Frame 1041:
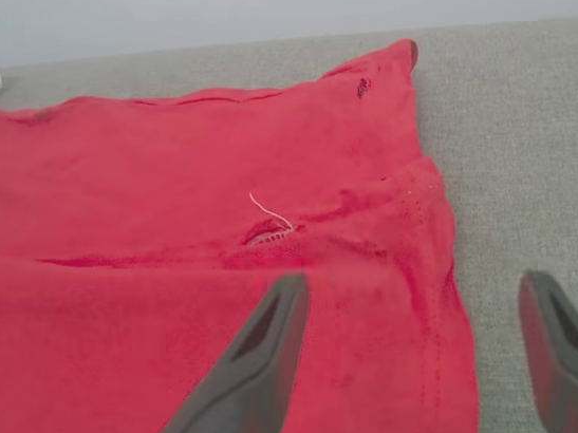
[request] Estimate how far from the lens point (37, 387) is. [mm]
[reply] 197 mm.
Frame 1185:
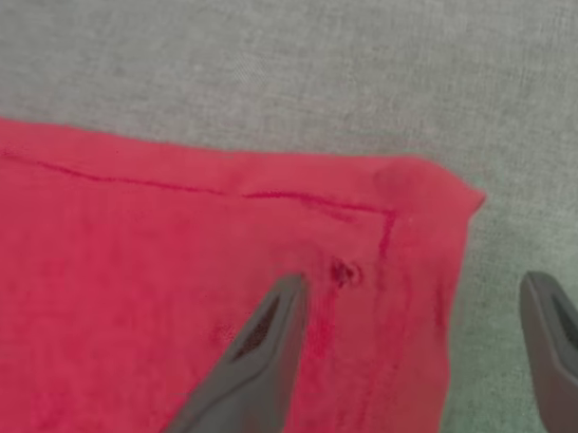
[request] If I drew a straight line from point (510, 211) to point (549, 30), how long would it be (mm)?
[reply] 68 mm.
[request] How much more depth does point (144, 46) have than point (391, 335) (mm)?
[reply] 45 mm.
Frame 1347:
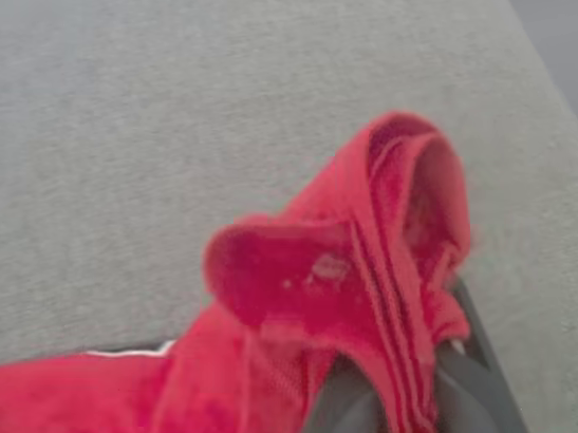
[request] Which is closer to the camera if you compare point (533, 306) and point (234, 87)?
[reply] Point (533, 306).
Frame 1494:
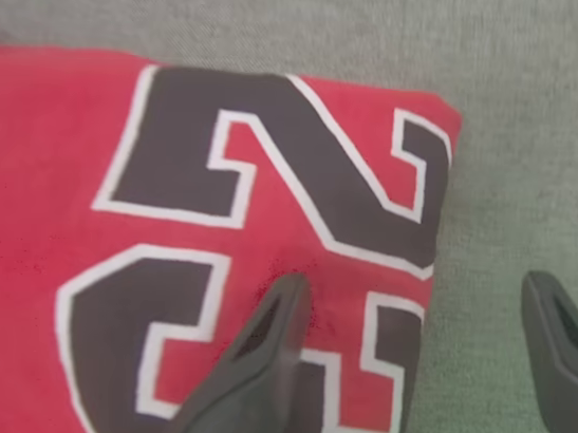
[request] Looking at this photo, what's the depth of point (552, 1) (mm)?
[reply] 160 mm.
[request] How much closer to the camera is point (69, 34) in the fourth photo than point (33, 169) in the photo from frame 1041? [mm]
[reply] 108 mm.
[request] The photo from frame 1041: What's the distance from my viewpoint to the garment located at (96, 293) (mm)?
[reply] 206 mm.
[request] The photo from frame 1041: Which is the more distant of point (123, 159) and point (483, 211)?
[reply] Point (123, 159).
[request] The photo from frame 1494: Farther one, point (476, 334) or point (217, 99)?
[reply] Point (476, 334).
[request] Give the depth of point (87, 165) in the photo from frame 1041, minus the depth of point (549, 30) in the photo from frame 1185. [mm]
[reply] 128 mm.
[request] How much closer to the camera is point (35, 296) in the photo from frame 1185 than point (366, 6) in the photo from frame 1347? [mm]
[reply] 137 mm.
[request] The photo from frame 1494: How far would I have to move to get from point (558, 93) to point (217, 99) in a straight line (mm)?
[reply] 106 mm.
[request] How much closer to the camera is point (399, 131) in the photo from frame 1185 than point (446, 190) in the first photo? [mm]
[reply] 75 mm.
